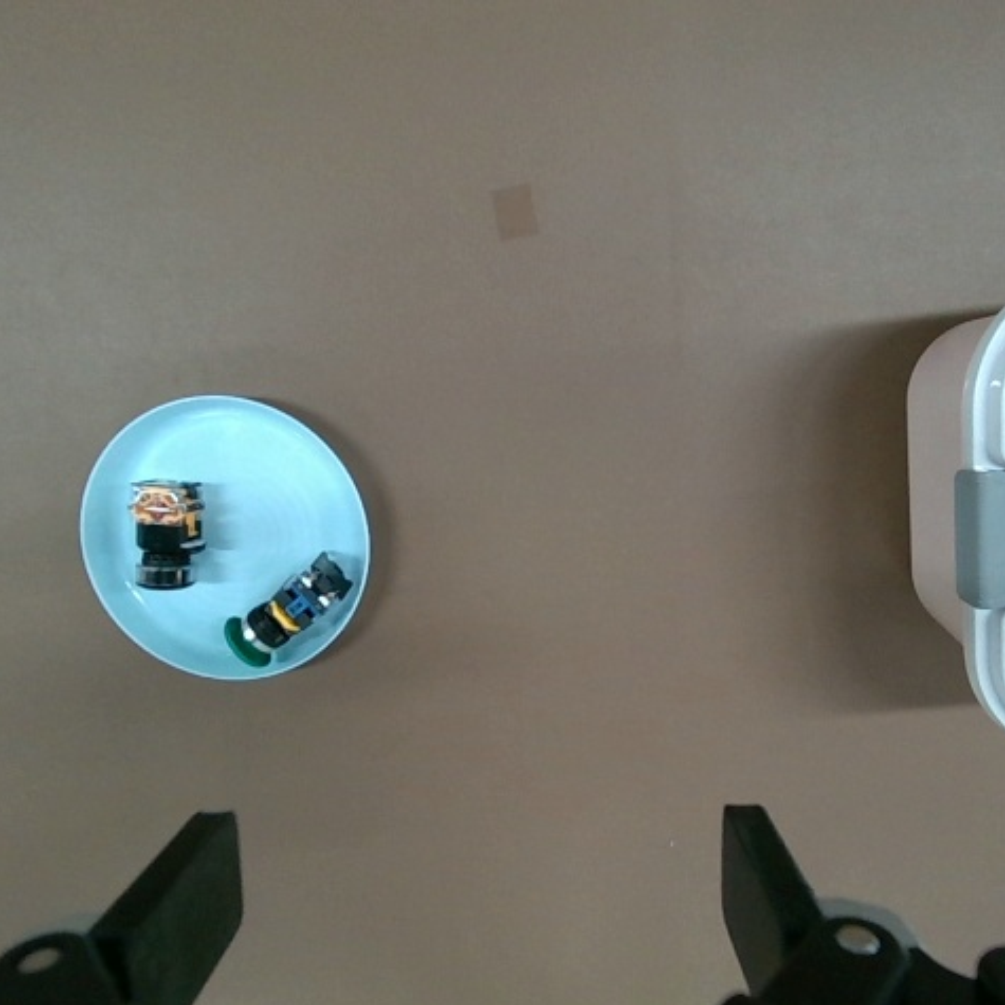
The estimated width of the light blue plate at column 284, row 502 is 0.18 meters.
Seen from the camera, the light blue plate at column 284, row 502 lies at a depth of 0.53 meters.
